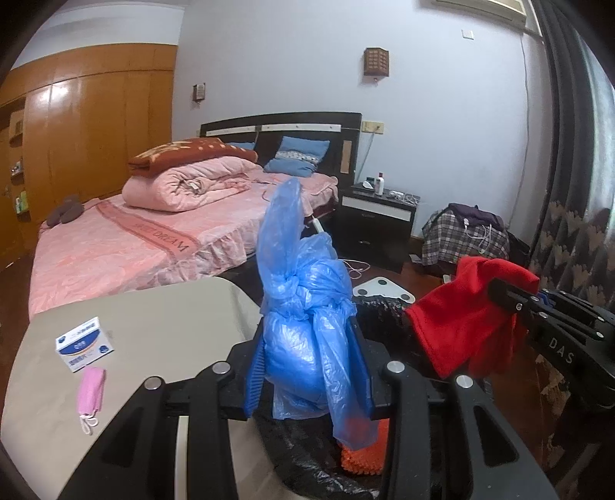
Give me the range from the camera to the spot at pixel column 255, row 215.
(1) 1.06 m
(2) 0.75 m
(1)
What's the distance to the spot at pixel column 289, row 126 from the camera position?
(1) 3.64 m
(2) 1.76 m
(2)
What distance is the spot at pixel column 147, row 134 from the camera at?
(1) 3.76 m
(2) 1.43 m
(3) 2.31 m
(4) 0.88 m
(3)
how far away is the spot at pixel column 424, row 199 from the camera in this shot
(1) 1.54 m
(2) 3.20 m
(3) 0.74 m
(1)
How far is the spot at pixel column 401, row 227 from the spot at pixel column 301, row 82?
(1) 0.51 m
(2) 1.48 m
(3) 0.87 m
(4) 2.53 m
(2)
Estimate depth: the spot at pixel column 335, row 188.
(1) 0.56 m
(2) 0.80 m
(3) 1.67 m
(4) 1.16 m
(3)
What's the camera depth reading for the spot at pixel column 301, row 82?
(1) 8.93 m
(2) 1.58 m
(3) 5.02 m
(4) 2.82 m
(2)
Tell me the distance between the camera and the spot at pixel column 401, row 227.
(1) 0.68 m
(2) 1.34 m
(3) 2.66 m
(2)
